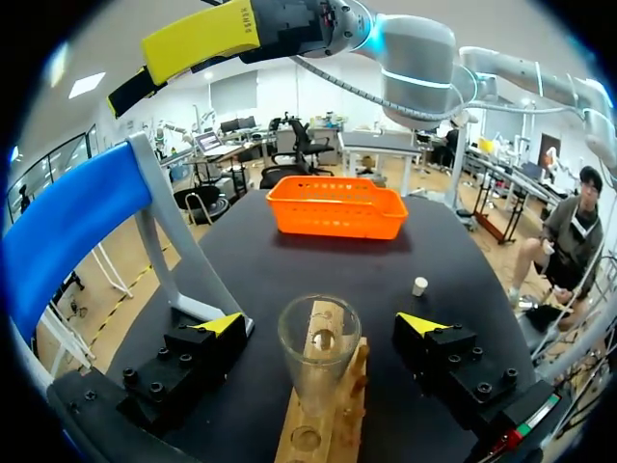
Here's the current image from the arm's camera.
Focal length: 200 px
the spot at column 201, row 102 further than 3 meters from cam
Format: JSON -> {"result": true}
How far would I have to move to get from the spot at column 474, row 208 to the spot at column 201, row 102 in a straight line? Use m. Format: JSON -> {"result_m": 6.72}
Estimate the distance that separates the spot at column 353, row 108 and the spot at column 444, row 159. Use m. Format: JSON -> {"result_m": 2.44}
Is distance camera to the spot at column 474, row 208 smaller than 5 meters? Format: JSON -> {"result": true}
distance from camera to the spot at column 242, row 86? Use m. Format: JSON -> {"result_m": 4.07}
